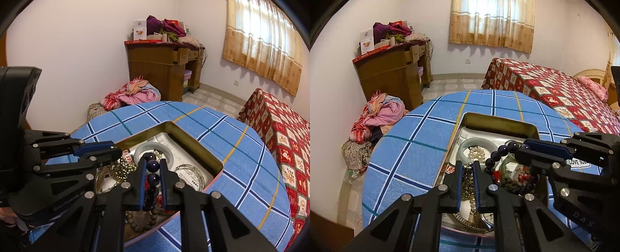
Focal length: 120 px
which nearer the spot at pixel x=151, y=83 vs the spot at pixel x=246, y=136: spot at pixel x=246, y=136
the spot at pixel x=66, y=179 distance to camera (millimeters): 73
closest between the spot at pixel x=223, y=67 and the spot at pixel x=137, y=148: spot at pixel x=137, y=148
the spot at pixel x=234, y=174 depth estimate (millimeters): 182
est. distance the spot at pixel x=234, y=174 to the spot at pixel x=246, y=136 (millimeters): 140
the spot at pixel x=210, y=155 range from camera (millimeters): 179
